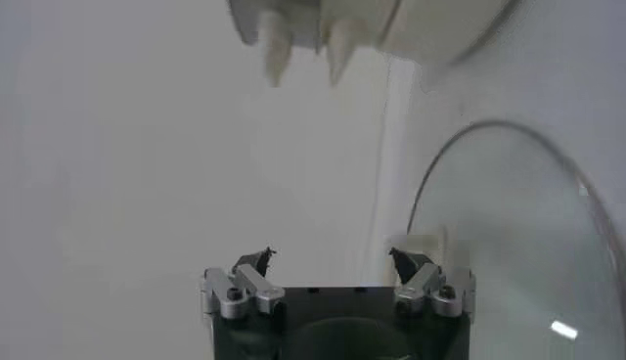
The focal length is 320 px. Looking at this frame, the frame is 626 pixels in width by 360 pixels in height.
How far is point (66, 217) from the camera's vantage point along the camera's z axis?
55.4 centimetres

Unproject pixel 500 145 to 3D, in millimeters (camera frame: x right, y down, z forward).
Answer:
(143, -28, 247)

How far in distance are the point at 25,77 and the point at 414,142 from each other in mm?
658

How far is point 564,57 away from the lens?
0.190 metres

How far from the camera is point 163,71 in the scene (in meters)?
0.570

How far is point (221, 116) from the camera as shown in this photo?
57.8cm

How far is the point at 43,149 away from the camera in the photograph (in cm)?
55.1

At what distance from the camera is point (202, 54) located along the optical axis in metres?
0.576

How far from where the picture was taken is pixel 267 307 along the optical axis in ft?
0.499

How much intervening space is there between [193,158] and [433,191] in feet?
1.356

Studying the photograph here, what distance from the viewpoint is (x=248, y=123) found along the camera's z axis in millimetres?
583

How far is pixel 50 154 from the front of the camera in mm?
552

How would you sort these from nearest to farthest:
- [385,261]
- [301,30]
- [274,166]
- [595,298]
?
1. [595,298]
2. [301,30]
3. [385,261]
4. [274,166]

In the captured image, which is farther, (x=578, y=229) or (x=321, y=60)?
(x=321, y=60)

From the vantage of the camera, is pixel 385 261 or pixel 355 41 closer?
pixel 355 41

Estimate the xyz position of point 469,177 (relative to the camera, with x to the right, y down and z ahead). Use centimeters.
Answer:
(14.0, -0.3, 28.9)

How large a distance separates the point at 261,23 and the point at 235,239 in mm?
412

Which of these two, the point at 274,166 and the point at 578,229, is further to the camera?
the point at 274,166

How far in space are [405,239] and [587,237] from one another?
27.7cm

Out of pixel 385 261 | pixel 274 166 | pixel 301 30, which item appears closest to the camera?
pixel 301 30

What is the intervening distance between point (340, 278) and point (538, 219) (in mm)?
441

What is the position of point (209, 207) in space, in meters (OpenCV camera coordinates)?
(-0.188, 0.047, 0.577)

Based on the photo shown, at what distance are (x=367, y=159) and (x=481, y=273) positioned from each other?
36.8 centimetres
